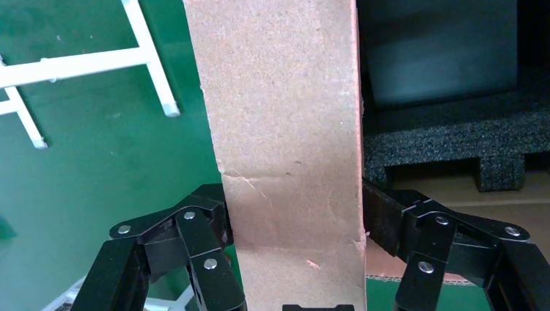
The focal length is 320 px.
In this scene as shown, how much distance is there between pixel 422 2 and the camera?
1.262 ft

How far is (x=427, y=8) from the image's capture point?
0.386m

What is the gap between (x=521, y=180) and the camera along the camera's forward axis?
33.9cm

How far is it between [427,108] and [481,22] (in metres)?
0.113

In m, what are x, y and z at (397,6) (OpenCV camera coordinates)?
(0.151, -0.183, 0.394)

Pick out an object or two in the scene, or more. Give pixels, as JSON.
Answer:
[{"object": "small box", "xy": [286, 130]}]

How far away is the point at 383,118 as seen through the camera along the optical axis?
41.6cm

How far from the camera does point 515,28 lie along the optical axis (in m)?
0.368

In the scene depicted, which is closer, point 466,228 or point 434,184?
point 466,228

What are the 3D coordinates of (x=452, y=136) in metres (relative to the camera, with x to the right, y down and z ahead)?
(0.189, -0.021, 0.337)

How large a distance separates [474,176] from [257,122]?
35.5 centimetres

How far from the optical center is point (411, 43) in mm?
405

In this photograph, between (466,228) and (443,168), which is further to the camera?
(443,168)

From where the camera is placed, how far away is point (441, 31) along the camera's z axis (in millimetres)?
390

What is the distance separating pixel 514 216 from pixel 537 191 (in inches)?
2.05

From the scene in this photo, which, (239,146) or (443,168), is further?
(443,168)

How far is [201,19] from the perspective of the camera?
0.113 metres

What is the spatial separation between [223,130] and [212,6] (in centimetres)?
4.4
